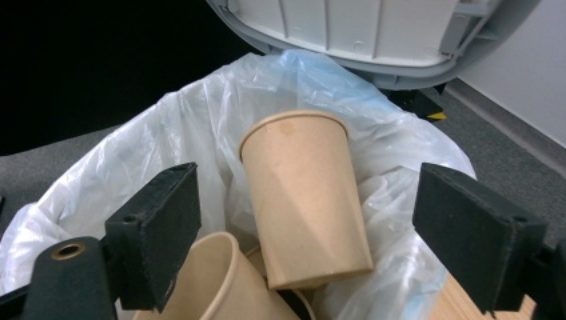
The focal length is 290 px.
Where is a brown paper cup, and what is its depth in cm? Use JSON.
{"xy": [294, 147], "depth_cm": 14.6}
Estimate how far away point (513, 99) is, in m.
1.32
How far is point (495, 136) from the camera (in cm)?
133.9
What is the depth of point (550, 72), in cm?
115.5
